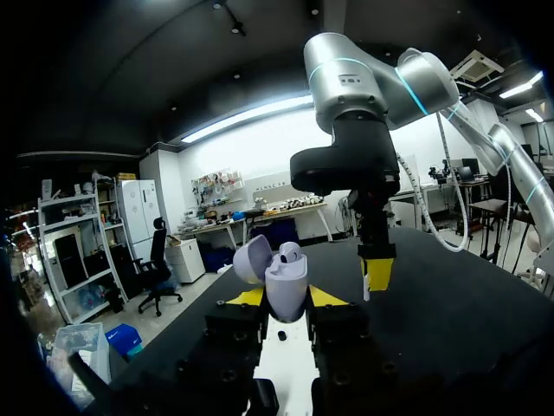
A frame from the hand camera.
In this photo, does the case located at (286, 290) lie less than 0.052 m from the point the shot was taken from?
(A) Yes
(B) No
B
I'm wondering how far the case located at (286, 290) is from the spot at pixel (290, 75).
(A) 1.06 m
(B) 1.87 m
(C) 3.30 m
(D) 0.60 m
C
I'd like to know how much farther the spot at pixel (305, 341) is than the spot at pixel (373, 274) from where the camera is.
(A) 0.06 m
(B) 0.11 m
A
